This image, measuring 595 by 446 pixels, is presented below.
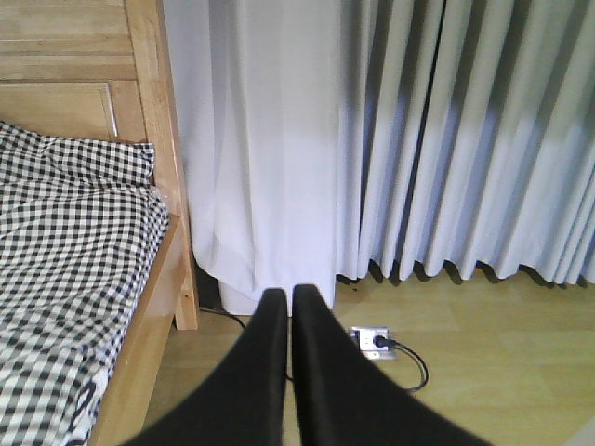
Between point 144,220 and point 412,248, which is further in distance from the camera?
point 412,248

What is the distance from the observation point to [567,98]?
4.065 ft

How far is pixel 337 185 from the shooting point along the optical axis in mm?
1174

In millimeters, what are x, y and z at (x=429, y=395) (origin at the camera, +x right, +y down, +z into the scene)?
(364, 489, 1191)

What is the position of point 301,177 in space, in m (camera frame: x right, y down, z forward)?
(0.035, -0.067, 1.133)

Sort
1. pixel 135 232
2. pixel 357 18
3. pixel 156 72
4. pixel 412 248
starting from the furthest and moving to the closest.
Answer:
pixel 412 248 > pixel 357 18 > pixel 156 72 > pixel 135 232

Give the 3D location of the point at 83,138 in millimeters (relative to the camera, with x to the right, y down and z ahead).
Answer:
(-448, -144, 1018)

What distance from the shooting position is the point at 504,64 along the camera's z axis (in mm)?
1239

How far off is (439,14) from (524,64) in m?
0.27

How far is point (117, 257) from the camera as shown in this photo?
0.82 meters

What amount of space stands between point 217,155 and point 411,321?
77.5 centimetres

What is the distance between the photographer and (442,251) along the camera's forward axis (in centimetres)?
150.1

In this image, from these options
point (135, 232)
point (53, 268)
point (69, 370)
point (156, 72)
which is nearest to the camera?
point (69, 370)

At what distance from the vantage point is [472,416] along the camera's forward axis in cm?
113.7

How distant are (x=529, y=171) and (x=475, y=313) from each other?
46.3 cm

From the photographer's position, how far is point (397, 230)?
1437 mm

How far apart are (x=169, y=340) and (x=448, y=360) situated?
790 mm

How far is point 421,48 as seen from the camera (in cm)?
117.3

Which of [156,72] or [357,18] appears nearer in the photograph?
[156,72]

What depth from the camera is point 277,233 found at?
47.46 inches

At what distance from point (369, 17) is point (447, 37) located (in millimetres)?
203

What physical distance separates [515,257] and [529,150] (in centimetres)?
36.8

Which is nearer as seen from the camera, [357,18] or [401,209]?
[357,18]
